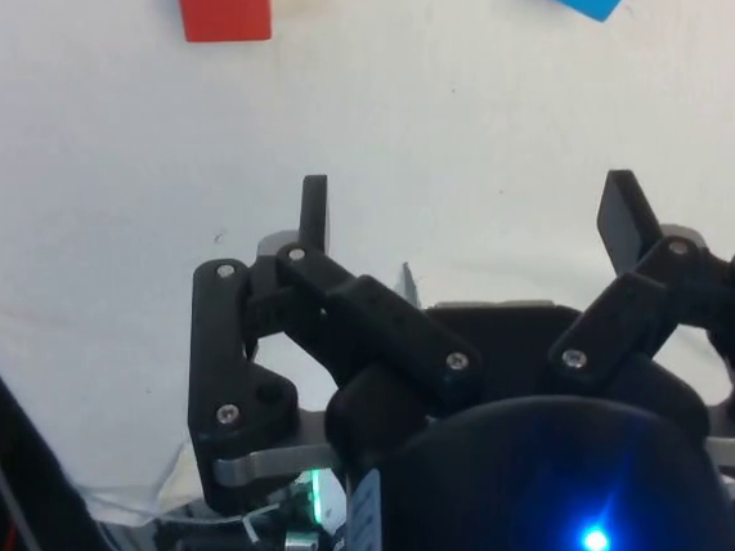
Is the spot at pixel (41, 16) more than 900 mm from where the picture was taken? Yes or no?
no
Is the spot at pixel (727, 84) more than 370 mm from where the picture was taken? Yes or no?
yes
Is the spot at pixel (232, 28) more than 900 mm from where the picture was taken? Yes or no?
no
Is the spot at pixel (425, 34) more than 1300 mm from where the picture was taken? Yes or no?
no
Is the spot at pixel (703, 191) more than 300 mm from where the picture was taken? Yes or no?
yes
Is the spot at pixel (66, 498) more than 400 mm from where the picture was taken? Yes or no?
yes
What's the depth of the spot at pixel (183, 426) in this frame? (in millimeters) A rough figure will do.
799
